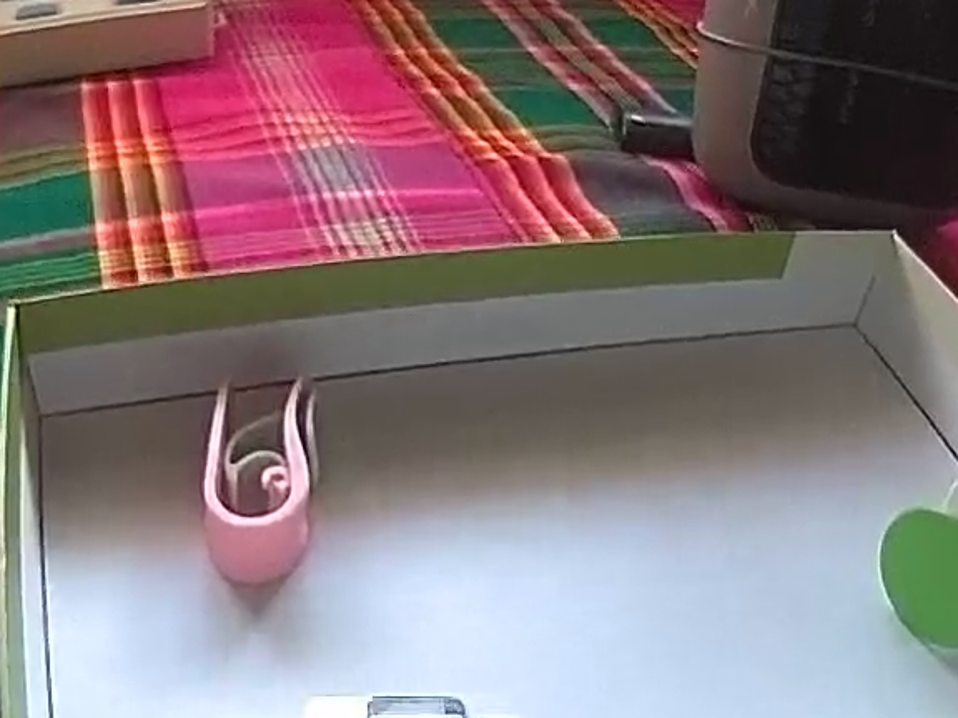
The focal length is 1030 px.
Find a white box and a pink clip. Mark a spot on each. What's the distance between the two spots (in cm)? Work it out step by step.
White box: at (614, 482), depth ~ 23.5 cm
Pink clip: at (255, 476), depth ~ 21.7 cm
Offset across the image ~ 8.1 cm
Depth offset = 23.5 - 21.7 = 1.8 cm
Straight-line distance = sqrt(offset across the image**2 + depth offset**2) = sqrt(8.1**2 + 1.8**2) = 8.3 cm
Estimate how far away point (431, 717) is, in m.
0.116
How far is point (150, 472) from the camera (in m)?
0.228
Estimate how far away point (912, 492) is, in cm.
24.0
